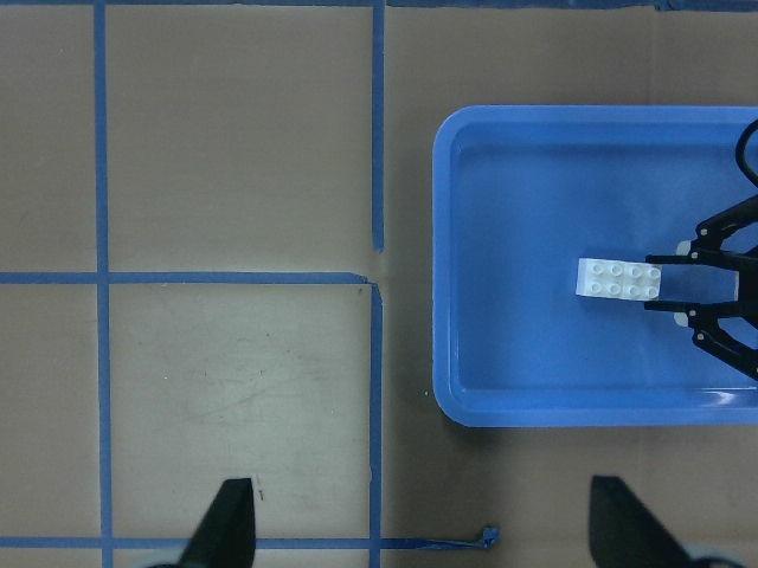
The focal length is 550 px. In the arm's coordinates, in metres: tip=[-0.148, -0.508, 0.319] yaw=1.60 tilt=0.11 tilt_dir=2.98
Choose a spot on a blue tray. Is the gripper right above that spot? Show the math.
Blue tray: at (543, 188)
Spot straight below the gripper: (391, 350)
Offset right in the image ~ 0.135 m
Offset up in the image ~ 0.139 m
Image right, in the arm's axes = (cos(yaw), sin(yaw)) = (cos(1.60), sin(1.60)) = (-0.029, 1.000)
Image up, in the arm's axes = (-sin(yaw), cos(yaw)) = (-1.000, -0.029)
Move = offset right * image right + offset up * image up = 0.135 * (-0.029, 1.000) + 0.139 * (-1.000, -0.029) = (-0.143, 0.131) m
Target = tip + move = (-0.148, -0.508) + (-0.143, 0.131) = (-0.291, -0.377) m
Distance to move = sqrt((-0.143)**2 + 0.131**2) = 0.194 m
Lined up (within 0.02 m)? 0.194 >= 0.02, so no
